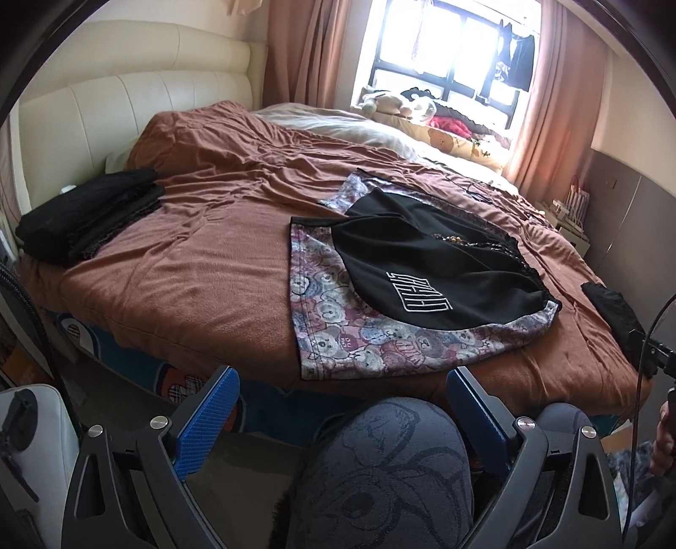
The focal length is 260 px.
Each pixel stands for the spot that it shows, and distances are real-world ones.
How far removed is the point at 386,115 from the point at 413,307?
1682 millimetres

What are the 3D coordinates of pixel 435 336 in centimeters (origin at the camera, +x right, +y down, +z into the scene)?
(11.0, 5.0, 27.6)

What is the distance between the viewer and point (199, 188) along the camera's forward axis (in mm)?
508

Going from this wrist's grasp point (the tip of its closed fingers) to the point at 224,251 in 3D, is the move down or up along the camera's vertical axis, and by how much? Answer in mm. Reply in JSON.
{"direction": "up", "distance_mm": 95}

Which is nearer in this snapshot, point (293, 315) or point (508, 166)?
point (293, 315)

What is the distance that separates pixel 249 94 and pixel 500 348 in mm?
1747

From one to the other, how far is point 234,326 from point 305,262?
144mm

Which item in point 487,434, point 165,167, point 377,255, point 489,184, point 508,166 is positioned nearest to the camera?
point 487,434

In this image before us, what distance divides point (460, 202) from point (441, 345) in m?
0.586

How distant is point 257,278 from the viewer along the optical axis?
0.311m

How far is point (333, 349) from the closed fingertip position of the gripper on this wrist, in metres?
0.112

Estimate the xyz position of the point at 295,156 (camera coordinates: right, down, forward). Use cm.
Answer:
(-14.0, -43.7, 74.0)

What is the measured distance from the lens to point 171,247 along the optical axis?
325 mm

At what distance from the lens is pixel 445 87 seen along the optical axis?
1.753 m

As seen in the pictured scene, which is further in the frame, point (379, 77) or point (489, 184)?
point (379, 77)

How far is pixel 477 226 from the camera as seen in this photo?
56.5 centimetres

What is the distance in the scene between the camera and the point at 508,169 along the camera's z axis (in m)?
1.418

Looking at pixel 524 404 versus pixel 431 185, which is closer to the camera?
pixel 524 404

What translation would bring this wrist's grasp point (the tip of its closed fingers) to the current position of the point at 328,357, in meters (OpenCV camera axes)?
(-0.010, 0.024, 0.099)

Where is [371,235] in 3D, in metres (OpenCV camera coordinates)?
(0.053, -0.095, 0.415)

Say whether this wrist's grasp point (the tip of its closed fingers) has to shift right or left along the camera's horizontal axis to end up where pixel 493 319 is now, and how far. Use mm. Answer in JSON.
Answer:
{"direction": "right", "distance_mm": 213}

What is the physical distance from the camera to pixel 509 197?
0.899 meters

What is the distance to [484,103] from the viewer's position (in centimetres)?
159.8

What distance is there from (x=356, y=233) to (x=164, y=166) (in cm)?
53.2

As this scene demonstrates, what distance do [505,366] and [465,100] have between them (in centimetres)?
269.1

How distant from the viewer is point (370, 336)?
10.45 inches

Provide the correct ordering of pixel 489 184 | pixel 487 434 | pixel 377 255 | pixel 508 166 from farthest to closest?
pixel 508 166, pixel 489 184, pixel 377 255, pixel 487 434
